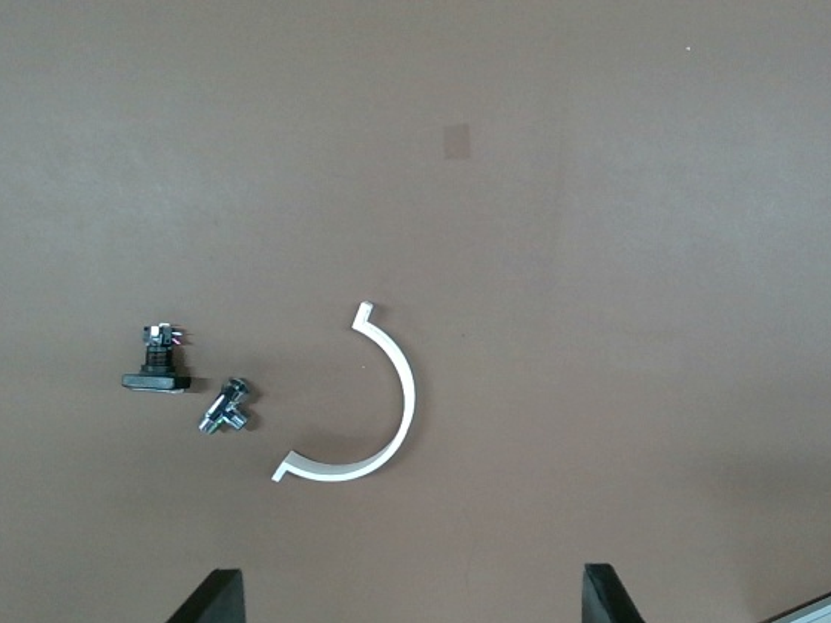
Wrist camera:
fingertip distance (the white curved strip at pixel (408, 398)) - 38.0 centimeters.
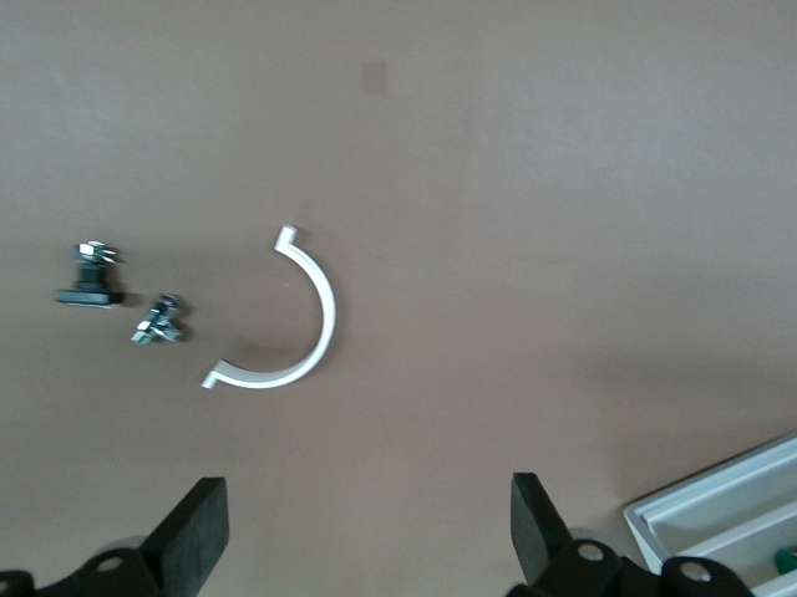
fingertip distance (the black fitting) - 44.1 centimeters.
